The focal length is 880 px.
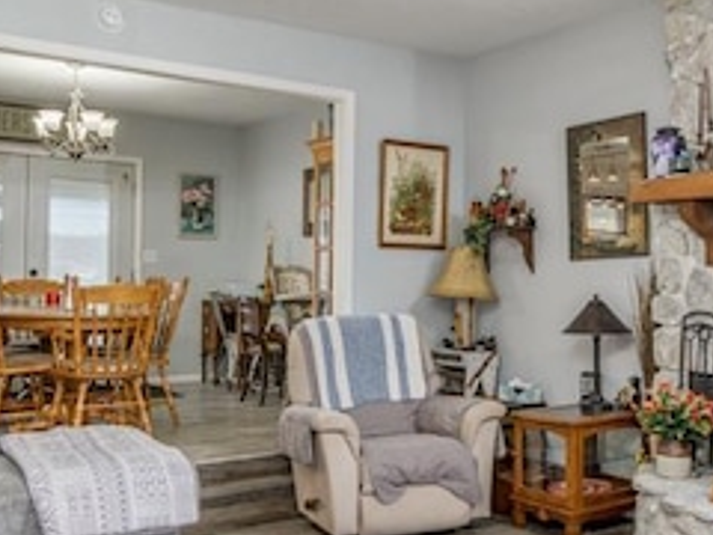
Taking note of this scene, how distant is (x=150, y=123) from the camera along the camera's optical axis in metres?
8.12

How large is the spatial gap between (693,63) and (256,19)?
2.26 meters

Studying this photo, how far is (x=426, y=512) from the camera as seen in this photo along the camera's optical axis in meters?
3.94

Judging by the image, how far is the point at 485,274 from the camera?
509 centimetres

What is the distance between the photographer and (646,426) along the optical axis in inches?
140

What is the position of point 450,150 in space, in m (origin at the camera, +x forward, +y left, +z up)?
(5.39, -0.60, 0.72)

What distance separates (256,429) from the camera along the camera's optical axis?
18.4 feet

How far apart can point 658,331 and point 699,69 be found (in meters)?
1.20

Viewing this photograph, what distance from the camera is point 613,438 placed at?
438 cm

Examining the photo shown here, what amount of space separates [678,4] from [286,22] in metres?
2.04

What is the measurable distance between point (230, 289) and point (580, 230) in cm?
461

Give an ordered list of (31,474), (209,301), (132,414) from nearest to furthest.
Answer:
(31,474), (132,414), (209,301)

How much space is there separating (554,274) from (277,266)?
3603 millimetres

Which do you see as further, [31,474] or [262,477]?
[262,477]

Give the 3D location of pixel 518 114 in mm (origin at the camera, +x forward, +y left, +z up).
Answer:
(5070, -961, 891)

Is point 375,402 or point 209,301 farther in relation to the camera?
point 209,301

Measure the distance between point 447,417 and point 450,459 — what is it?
1.03 ft

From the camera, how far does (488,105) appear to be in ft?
17.3

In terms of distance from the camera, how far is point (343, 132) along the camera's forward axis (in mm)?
5054

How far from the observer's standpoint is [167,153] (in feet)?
27.0

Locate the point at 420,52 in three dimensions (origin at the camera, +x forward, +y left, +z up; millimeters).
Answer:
(5306, -408, 1296)

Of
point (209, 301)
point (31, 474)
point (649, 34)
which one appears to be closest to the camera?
point (31, 474)
